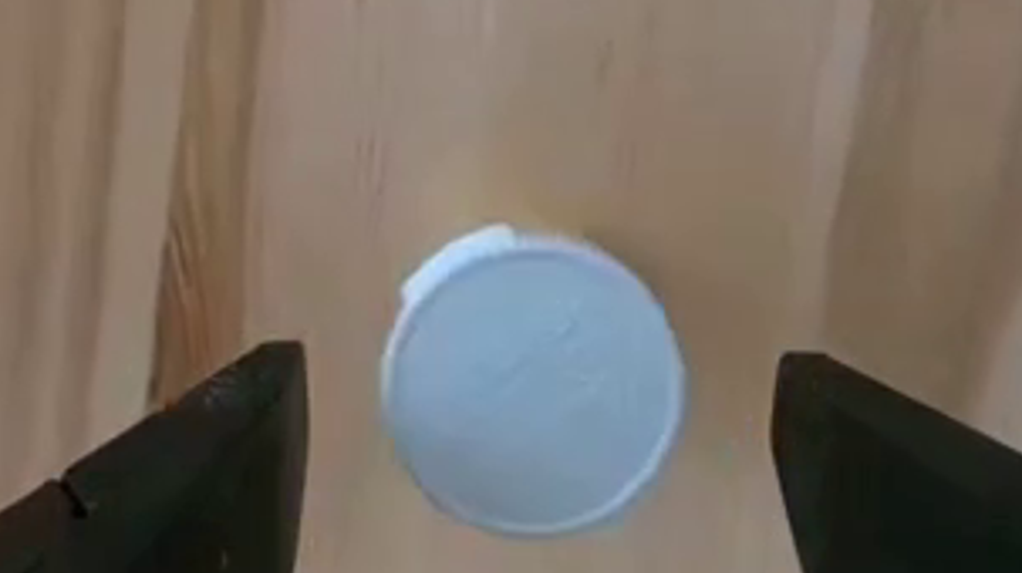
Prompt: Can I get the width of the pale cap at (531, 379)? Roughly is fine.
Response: 1 inch.

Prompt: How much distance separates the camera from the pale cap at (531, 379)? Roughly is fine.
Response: 4 inches.

